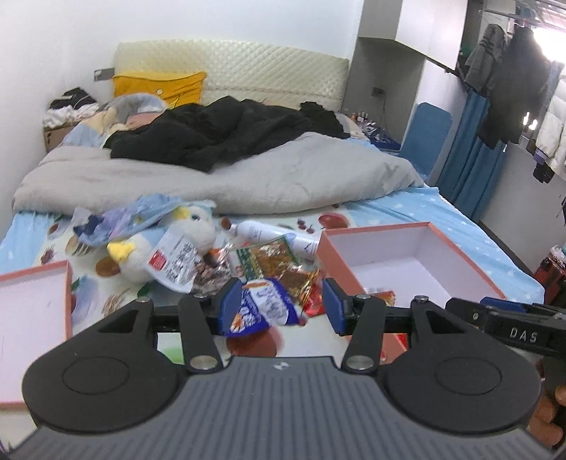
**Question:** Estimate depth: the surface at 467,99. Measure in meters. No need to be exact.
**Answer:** 1.88 meters.

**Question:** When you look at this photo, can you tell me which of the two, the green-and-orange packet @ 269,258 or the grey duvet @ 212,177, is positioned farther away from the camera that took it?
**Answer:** The grey duvet.

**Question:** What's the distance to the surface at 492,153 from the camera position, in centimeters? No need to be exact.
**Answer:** 179 centimeters.

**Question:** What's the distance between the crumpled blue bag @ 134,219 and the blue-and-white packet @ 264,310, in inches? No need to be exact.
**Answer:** 12 inches.

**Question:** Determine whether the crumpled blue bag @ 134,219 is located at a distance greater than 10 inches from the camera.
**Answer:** Yes.

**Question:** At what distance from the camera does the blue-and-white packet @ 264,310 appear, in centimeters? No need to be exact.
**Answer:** 46 centimeters.

